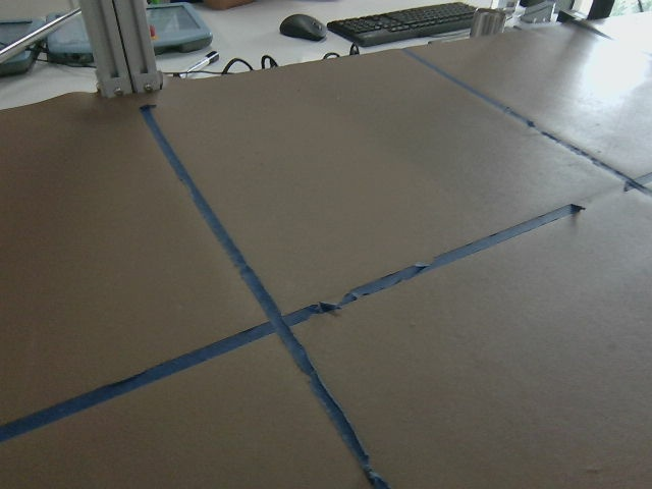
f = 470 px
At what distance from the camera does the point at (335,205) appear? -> 16.4 inches
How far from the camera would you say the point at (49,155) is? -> 17.8 inches
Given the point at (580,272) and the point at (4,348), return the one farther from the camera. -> the point at (580,272)
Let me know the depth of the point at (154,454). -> 9.7 inches
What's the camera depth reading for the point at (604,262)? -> 15.0 inches
